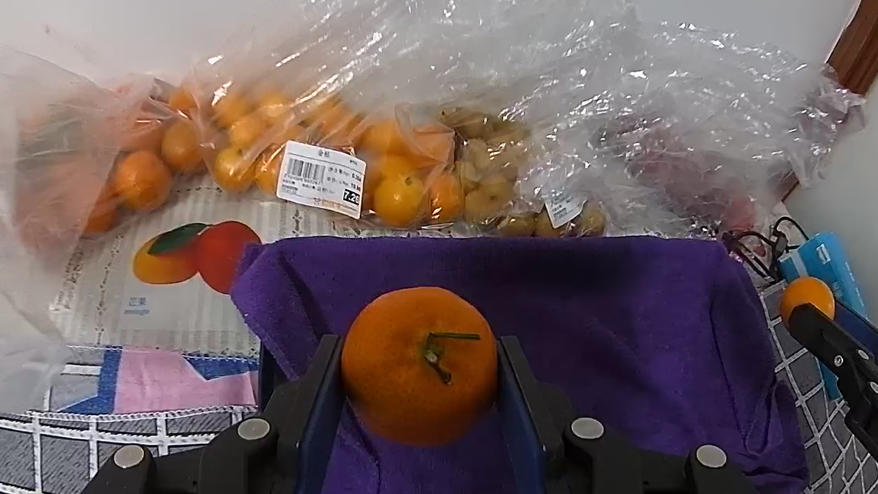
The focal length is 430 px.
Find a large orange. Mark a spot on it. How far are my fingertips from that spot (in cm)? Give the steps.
Where the fingertips would meet: pixel (418, 350), depth ≈ 13.1 cm
Large orange: pixel (420, 350), depth ≈ 9.5 cm
Forward = object depth − fingertip depth = 9.5 − 13.1 = -3.6 cm
Right of the fingertips ≈ 0.1 cm
Down from the fingertips ≈ -0.9 cm
Straight-line distance = √(forward² + right² + down²) = √((-3.6)² + 0.1² + (-0.9)²) = 3.7 cm
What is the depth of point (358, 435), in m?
0.18
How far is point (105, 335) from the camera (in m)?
0.19
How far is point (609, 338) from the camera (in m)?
0.24
